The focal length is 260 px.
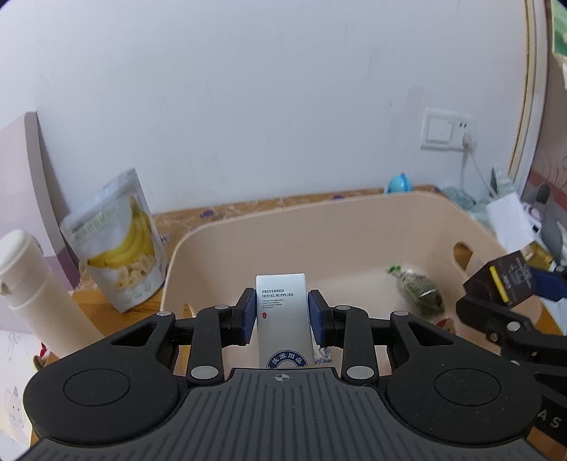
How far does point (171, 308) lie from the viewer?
177 mm

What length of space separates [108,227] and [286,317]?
0.808 feet

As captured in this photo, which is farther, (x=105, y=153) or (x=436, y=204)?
(x=105, y=153)

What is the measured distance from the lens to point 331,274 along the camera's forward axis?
314 millimetres

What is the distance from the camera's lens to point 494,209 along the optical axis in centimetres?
27.6

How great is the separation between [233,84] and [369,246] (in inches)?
12.85

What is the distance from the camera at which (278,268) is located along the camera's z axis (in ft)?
0.952

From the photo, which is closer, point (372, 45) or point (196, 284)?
point (196, 284)

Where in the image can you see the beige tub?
(354, 227)

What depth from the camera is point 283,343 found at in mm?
125

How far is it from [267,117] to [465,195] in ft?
1.735

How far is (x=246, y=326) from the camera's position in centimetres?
10.5

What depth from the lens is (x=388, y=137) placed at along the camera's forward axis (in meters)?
0.474

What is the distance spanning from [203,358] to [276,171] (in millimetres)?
444

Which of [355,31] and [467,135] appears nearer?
[355,31]

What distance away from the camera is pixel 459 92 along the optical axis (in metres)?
0.423

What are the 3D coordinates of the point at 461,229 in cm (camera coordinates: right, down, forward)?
(19.8, -0.3, 24.4)

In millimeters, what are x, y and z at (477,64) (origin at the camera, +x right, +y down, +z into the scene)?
(441, -379, 380)
